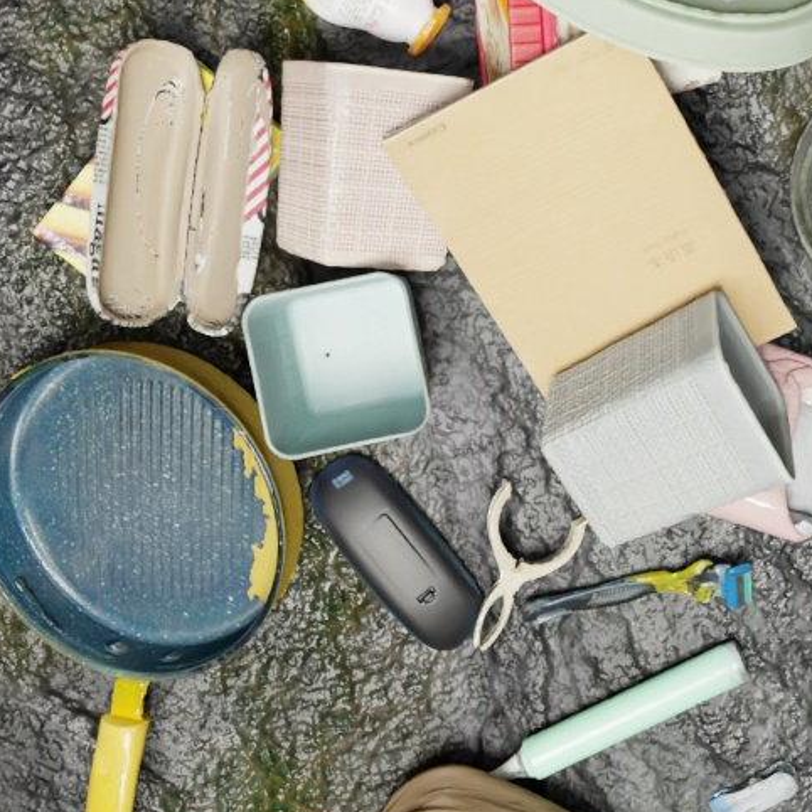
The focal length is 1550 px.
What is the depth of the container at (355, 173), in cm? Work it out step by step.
Endpoints: (373, 66), (373, 269)
Actual size ≈ 11.6 cm
Size in pixels = 269 − 66 = 203 px
Distance = focal length × actual size / size in pixels = 1550 × 11.6 / 203 = 88.6 cm
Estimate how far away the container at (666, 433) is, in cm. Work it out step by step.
Endpoints: (561, 483), (769, 371)
Actual size ≈ 12.9 cm
Size in pixels = √((769 − 561)² + (483 − 371)²) = 236 px
Distance = focal length × actual size / size in pixels = 1550 × 12.9 / 236 = 84.7 cm
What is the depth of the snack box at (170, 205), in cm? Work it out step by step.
Endpoints: (152, 38), (152, 324)
Actual size ≈ 16.9 cm
Size in pixels = 324 − 38 = 286 px
Distance = focal length × actual size / size in pixels = 1550 × 16.9 / 286 = 91.6 cm
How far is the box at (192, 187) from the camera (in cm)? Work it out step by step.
Endpoints: (171, 42), (142, 327)
Actual size ≈ 16.0 cm
Size in pixels = √((171 − 142)² + (327 − 42)²) = 286 px
Distance = focal length × actual size / size in pixels = 1550 × 16.0 / 286 = 86.7 cm
